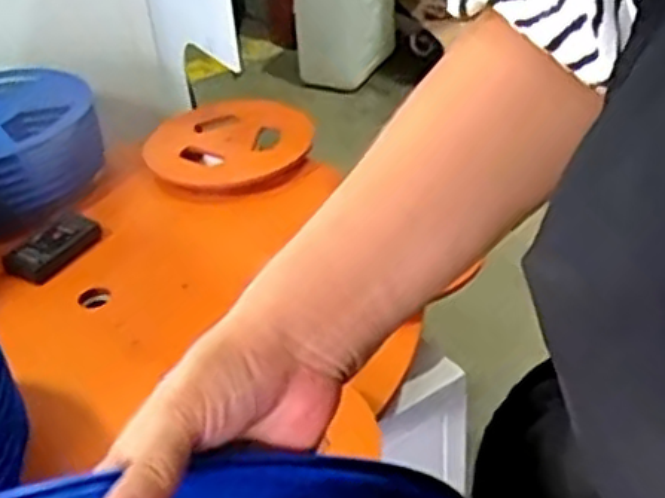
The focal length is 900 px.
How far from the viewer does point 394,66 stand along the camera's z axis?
2857mm

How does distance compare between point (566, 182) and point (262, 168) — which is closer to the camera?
point (566, 182)

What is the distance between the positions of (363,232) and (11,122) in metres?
1.134

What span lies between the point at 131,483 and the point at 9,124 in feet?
3.825

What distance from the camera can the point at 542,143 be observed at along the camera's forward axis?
39.7 cm

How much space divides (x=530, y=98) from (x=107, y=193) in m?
1.114

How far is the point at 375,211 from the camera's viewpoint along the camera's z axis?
1.256 ft

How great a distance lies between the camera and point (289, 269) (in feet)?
1.250

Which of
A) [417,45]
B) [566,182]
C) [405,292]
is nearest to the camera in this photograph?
[566,182]

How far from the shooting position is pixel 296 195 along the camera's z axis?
142.2cm

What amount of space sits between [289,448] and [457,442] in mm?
846

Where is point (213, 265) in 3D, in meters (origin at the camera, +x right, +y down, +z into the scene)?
(-0.172, 0.023, 1.289)

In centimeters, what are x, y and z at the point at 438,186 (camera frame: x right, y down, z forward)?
(4.5, -2.7, 38.7)

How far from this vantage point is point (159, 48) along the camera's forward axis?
161.3 centimetres

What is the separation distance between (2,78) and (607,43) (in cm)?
133.9

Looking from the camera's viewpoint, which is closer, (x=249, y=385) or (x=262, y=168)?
(x=249, y=385)

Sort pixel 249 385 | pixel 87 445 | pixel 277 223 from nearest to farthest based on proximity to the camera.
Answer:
pixel 249 385 < pixel 87 445 < pixel 277 223

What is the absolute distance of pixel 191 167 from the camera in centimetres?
143.4

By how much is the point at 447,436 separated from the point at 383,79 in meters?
1.842

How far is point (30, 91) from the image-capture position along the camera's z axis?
1.443 metres

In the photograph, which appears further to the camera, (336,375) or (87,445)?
(87,445)

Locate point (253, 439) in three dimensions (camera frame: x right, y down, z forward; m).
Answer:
(-0.033, 0.078, 0.371)

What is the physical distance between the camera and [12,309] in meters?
1.173
